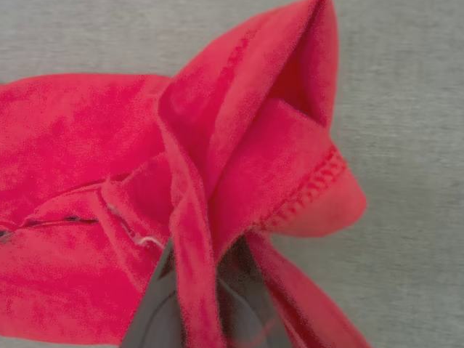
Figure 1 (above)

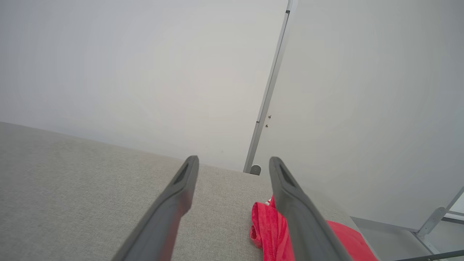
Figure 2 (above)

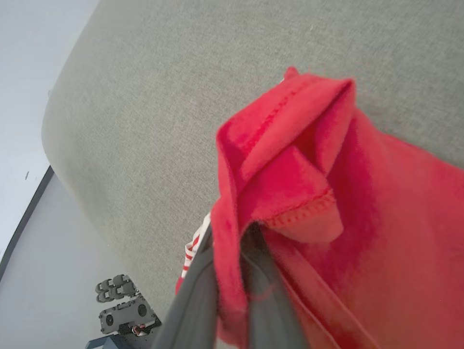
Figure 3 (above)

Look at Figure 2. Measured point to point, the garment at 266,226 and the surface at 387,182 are 735 millimetres apart.
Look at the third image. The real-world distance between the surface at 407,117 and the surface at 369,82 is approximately 36 millimetres.
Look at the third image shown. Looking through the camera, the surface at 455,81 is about 147 millimetres away.
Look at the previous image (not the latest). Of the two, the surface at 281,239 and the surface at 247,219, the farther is the surface at 247,219.
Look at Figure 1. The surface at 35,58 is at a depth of 188 millimetres.
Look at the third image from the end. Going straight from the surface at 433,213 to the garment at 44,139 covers 184 millimetres.
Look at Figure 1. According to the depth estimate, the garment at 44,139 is 173 millimetres from the camera.
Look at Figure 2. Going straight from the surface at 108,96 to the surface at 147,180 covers 323 millimetres.
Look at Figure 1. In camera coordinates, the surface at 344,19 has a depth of 167 millimetres.
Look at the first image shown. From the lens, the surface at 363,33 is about 165 millimetres away.
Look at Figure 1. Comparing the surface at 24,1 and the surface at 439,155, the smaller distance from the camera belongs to the surface at 439,155.
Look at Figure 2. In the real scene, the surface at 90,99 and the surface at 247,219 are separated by 551 millimetres, point to point.
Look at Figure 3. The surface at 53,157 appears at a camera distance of 376 millimetres.
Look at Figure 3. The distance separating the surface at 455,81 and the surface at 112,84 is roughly 347 millimetres.
